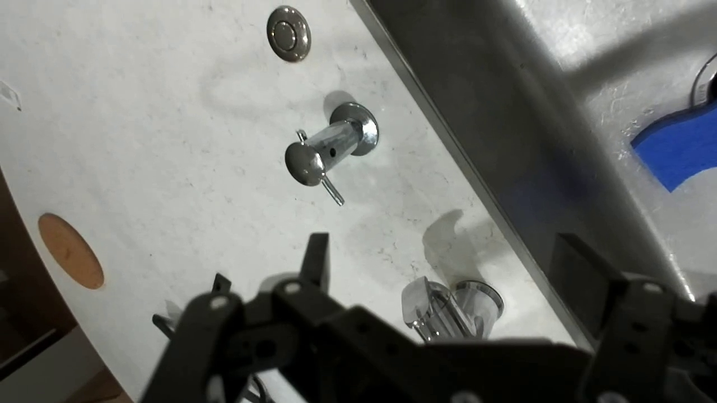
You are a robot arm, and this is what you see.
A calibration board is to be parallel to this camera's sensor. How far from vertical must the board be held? About 48 deg.
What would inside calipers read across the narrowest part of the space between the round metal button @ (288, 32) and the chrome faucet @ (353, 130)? About 5 cm.
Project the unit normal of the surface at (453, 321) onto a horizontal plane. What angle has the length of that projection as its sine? About 88 deg.
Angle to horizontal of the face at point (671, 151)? About 2 deg.
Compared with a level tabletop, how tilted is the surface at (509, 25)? About 45 deg.
